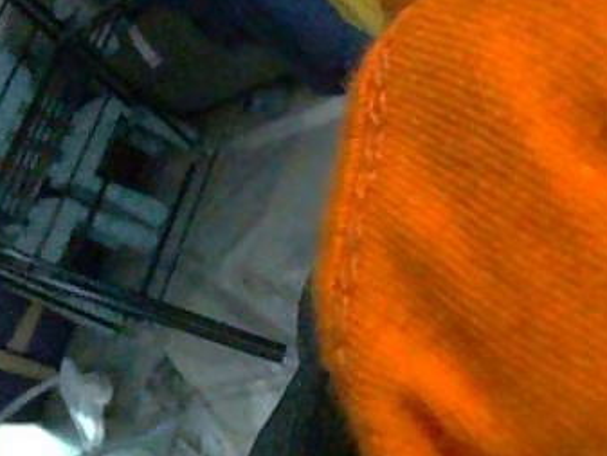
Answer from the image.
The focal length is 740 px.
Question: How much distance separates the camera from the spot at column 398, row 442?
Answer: 2.2 in

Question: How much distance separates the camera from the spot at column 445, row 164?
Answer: 2.2 in

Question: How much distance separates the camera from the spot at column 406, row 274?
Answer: 2.2 in

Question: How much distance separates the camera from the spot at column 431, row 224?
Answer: 2.2 in

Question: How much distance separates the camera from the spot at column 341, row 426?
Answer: 2.4 in

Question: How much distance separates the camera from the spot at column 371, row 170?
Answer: 2.3 in

